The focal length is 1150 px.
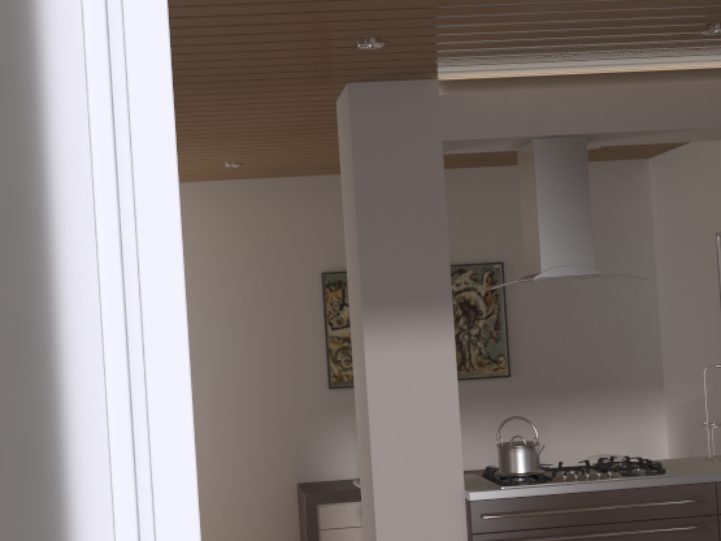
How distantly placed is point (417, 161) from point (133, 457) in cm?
372

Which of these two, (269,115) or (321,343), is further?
(321,343)

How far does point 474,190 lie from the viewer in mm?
8123

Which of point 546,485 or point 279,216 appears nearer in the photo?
point 546,485

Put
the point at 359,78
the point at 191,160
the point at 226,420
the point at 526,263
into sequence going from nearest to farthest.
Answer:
the point at 359,78, the point at 526,263, the point at 191,160, the point at 226,420

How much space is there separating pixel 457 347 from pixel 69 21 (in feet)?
22.0

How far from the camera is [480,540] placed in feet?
16.2

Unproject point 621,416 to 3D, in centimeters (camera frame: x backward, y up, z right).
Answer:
(-819, -103, 183)

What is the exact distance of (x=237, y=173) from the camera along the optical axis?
759 centimetres

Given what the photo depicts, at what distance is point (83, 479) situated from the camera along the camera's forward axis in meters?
1.44

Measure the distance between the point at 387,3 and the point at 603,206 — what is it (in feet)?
15.5

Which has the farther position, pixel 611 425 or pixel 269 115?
pixel 611 425

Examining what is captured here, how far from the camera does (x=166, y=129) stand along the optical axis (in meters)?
1.51

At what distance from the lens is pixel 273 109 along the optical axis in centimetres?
552

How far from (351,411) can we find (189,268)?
1.48m

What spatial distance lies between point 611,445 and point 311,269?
245 centimetres

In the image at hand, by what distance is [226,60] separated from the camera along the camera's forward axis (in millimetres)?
4464

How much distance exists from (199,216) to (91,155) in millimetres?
6413

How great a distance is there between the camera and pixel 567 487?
5000 millimetres

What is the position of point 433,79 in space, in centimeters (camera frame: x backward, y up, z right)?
(-510, 83, 31)

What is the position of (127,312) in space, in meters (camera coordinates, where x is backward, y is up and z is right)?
(-1.48, -0.05, -0.30)

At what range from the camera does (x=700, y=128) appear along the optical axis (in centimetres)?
526

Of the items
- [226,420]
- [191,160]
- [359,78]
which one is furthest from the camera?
[226,420]
